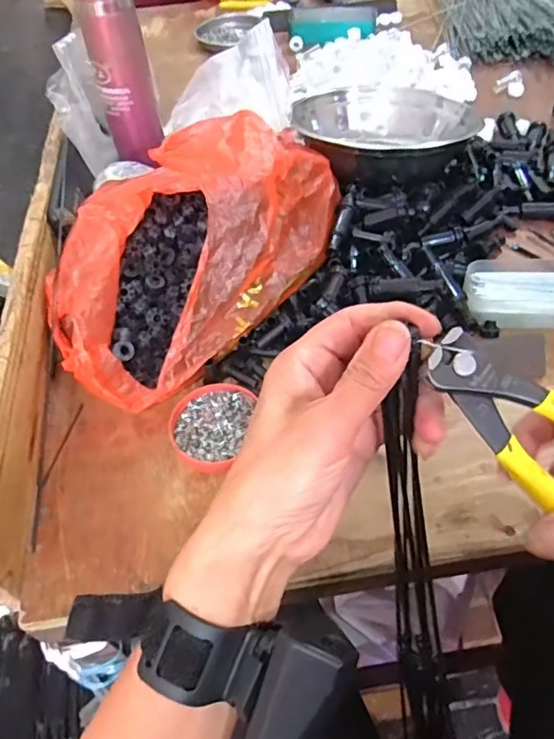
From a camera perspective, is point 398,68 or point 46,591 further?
point 398,68

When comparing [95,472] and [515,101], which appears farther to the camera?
[515,101]

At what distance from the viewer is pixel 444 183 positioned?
662 millimetres

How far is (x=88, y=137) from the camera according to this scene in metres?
0.711

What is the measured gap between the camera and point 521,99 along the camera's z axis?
0.878m

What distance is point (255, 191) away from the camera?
1.556 feet

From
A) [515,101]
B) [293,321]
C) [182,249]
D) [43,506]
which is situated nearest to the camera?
[43,506]

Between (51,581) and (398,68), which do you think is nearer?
(51,581)

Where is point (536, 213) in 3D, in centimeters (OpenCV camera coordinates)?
(30.6, -18.3, 65.8)

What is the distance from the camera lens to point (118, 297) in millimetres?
530

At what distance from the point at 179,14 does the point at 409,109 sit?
0.689 meters

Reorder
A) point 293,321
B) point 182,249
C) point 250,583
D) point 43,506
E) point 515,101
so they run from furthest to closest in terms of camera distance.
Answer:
point 515,101, point 182,249, point 293,321, point 43,506, point 250,583

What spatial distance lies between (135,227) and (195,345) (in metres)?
0.149

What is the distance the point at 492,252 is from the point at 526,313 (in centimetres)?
10.2

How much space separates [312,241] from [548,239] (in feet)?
0.927

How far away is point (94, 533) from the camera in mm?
430

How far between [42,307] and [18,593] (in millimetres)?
253

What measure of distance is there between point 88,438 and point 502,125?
2.314 ft

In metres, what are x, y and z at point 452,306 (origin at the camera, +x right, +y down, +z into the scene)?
(0.172, -0.061, 0.545)

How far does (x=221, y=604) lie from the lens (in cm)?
23.9

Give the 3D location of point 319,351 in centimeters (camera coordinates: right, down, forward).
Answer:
(2.0, -0.8, 25.7)

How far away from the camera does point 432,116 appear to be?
0.706 metres

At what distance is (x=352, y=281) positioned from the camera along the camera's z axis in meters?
0.527
